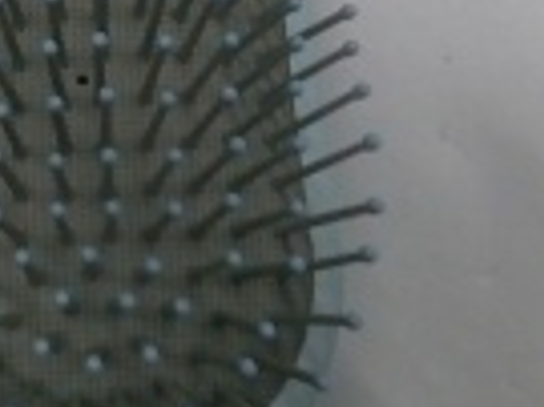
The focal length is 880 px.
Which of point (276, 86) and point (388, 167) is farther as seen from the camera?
point (388, 167)

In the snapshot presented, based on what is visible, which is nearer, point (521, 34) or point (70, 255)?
point (70, 255)

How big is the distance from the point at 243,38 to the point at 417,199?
0.173 feet

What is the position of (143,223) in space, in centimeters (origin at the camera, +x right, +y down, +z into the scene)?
(-1.5, 0.2, 9.9)

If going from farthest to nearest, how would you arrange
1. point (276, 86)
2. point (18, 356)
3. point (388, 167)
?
point (388, 167) → point (276, 86) → point (18, 356)

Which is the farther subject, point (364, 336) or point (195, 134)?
point (364, 336)

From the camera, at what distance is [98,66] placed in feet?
0.337

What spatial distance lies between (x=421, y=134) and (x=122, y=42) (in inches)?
2.41

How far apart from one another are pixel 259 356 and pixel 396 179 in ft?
0.191

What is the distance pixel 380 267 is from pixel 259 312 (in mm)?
48

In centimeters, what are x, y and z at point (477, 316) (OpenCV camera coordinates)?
(3.1, 1.7, 14.6)

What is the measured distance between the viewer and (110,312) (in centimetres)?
9.6

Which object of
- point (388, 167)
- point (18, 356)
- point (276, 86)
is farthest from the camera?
point (388, 167)

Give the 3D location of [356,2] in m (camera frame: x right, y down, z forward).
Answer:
(0.014, -0.035, 0.156)

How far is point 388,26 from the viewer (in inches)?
6.12

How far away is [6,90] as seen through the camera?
10.1 centimetres

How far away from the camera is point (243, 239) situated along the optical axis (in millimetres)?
101

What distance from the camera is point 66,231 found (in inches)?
3.80

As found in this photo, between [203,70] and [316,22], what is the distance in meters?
0.051

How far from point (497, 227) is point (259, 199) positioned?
0.197 feet

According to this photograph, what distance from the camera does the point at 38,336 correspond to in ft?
0.309

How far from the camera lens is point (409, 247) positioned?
0.147m

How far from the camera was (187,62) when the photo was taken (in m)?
0.109
